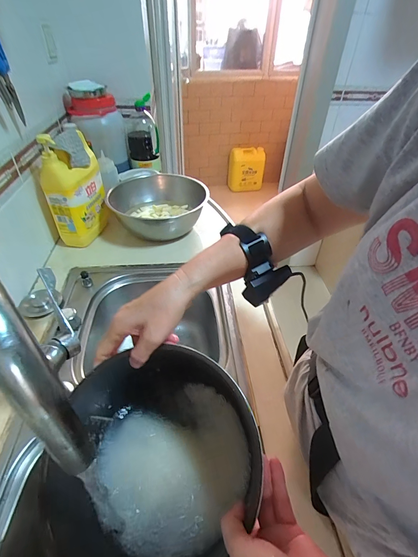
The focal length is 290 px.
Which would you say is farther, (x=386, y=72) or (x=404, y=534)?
(x=386, y=72)

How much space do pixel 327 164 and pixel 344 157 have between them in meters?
0.022

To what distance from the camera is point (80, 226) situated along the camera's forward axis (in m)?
0.755

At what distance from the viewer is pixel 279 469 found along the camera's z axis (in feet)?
0.977

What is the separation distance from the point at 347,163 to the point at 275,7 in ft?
8.542

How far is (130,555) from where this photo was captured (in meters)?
0.331

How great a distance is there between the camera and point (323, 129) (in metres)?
1.354

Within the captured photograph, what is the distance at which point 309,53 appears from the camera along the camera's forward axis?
1.283 meters

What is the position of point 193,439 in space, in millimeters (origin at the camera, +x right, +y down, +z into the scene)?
(-22, 232, 423)

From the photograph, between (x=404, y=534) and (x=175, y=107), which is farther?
(x=175, y=107)

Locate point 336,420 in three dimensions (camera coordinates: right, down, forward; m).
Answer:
(0.126, 0.140, 0.290)

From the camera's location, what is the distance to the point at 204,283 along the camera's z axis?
1.145 ft

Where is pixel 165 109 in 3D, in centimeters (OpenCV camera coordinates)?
(-25.5, -98.8, 171.6)

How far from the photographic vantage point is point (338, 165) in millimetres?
309

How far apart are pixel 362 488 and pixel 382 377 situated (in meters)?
0.132

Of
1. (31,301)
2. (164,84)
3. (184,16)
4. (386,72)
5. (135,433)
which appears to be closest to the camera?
(135,433)

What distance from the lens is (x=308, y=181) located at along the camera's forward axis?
1.275ft

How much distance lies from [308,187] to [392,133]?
0.139 metres

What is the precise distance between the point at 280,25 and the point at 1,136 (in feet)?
8.000

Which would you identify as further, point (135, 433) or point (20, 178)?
point (20, 178)

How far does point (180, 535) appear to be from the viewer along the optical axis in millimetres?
343

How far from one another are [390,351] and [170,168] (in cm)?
220.1

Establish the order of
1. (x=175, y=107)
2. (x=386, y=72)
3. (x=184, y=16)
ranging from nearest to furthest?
1. (x=386, y=72)
2. (x=175, y=107)
3. (x=184, y=16)
